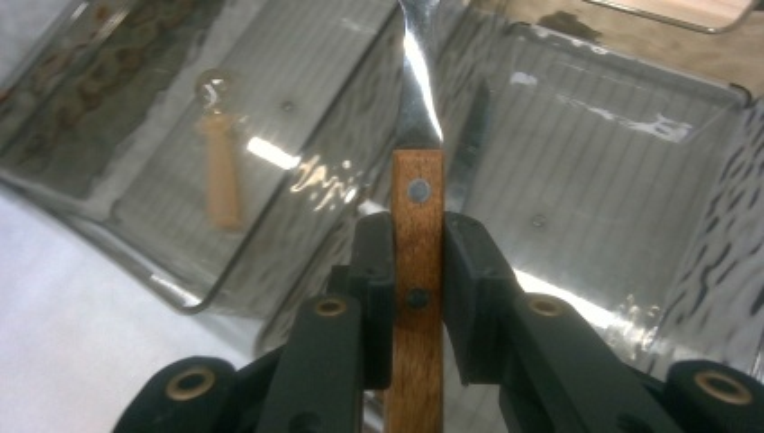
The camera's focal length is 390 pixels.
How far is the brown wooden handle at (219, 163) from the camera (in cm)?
27.1
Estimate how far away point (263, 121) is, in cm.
27.6
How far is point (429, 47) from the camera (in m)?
0.095
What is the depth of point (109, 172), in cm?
28.4
